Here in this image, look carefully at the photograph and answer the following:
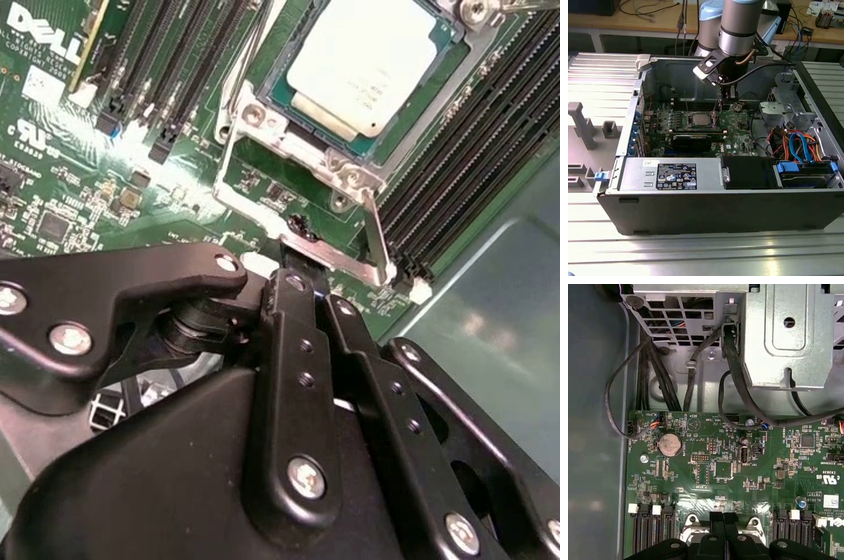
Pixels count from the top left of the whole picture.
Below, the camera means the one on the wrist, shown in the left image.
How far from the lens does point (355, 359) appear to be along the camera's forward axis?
104 millimetres

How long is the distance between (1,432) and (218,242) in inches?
5.85

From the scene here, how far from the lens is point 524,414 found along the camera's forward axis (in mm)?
156

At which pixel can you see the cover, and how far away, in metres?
(290, 240), 0.153 metres

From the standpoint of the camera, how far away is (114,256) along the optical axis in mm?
93

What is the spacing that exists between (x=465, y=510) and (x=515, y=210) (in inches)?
6.32

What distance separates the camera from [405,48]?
6.37 inches

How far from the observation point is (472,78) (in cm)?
17.5

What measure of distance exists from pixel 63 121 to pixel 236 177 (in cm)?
7.0

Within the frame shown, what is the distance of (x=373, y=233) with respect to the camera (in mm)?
189

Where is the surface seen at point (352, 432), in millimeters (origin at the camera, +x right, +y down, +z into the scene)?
(14, 29, 89)

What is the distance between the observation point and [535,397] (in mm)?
155

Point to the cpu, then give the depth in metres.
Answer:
[359, 60], 0.162 metres

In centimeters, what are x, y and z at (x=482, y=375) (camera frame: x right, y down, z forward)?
(7.7, 3.6, 17.8)

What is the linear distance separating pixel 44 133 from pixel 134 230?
5.2 centimetres

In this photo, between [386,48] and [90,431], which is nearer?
[90,431]

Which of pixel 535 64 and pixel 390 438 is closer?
pixel 390 438

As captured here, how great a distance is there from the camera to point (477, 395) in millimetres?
175
